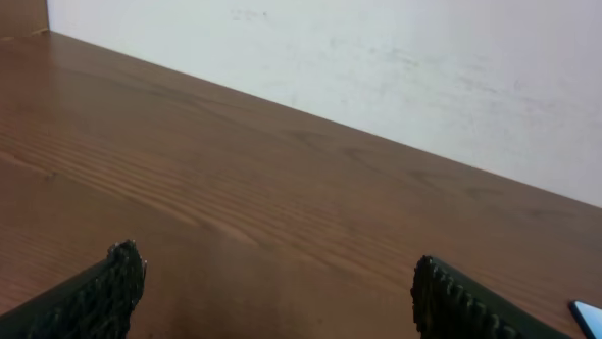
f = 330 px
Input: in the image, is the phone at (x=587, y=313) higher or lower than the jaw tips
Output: lower
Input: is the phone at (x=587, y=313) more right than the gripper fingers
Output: yes
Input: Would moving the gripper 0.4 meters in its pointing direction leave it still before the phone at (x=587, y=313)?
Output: no
